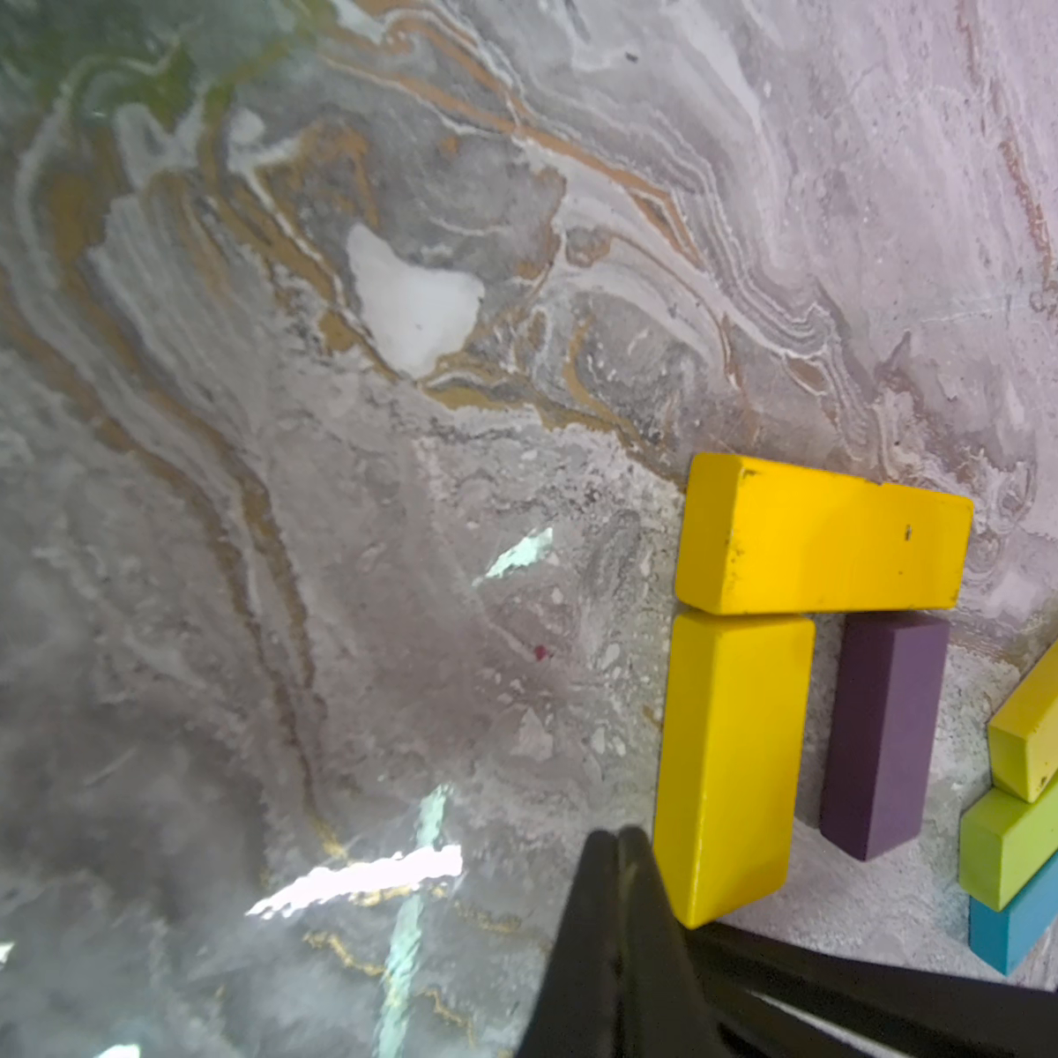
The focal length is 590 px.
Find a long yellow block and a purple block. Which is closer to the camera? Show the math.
Long yellow block: pixel (821, 536), depth ≈ 13.0 cm
Purple block: pixel (882, 733), depth ≈ 15.5 cm
Depths: 13.0 < 15.5
Closer: long yellow block
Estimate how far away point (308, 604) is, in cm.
9.0
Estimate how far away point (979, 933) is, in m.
0.229
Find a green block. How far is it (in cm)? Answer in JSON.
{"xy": [1014, 844], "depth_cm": 21.0}
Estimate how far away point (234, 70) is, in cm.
7.7
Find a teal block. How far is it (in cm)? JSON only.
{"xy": [1042, 893], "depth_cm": 23.2}
